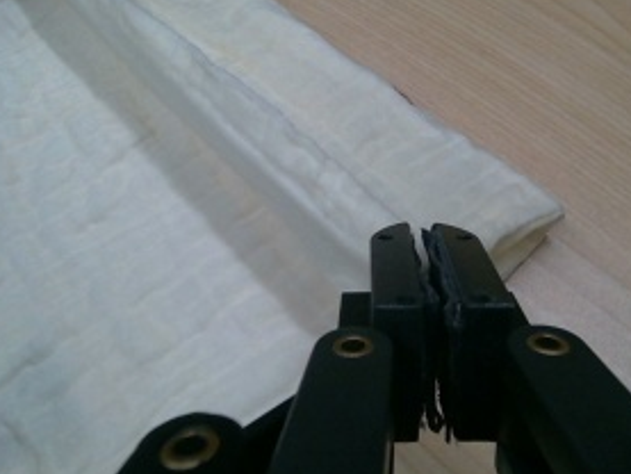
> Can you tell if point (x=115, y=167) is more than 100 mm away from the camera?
yes
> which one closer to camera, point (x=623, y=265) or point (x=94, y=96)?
point (x=623, y=265)
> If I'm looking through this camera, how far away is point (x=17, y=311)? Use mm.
172
